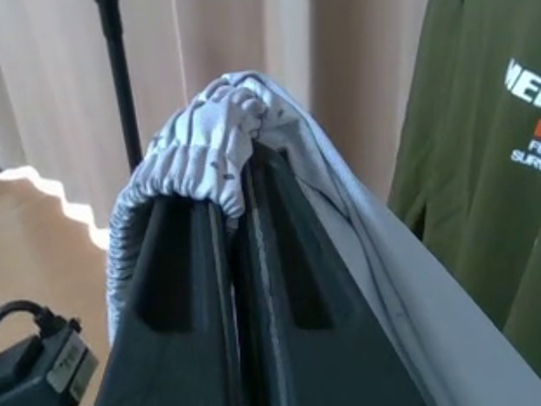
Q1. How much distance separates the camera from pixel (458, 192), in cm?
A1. Roughly 33.9 centimeters from the viewpoint.

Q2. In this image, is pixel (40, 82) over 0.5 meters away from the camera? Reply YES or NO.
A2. YES.

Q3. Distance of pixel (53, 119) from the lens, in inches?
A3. 45.4 inches.

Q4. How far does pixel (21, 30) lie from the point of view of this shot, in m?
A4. Pixel (21, 30) sits about 1.025 meters away.

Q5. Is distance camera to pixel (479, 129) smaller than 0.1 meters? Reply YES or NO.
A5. NO.

